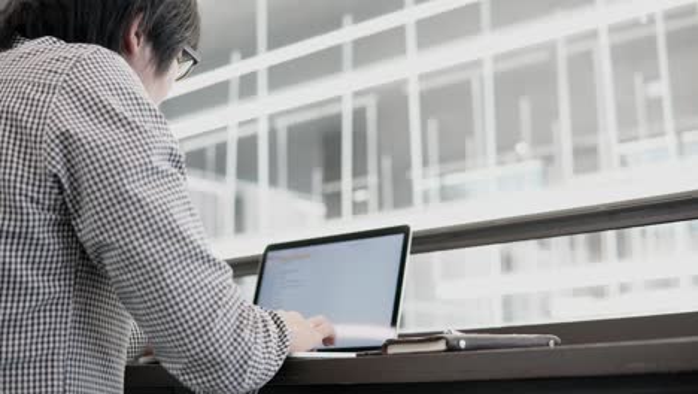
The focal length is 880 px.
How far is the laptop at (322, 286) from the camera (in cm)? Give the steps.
Endpoints: (254, 289), (403, 288)
Real size: about 33.4 cm
Size in the image = sqrt((403 - 254)^2 + (289 - 288)^2) = 149 px
Distance from the camera = focal length * real size / size in the image = 880 * 33.4 / 149 = 197.3 cm
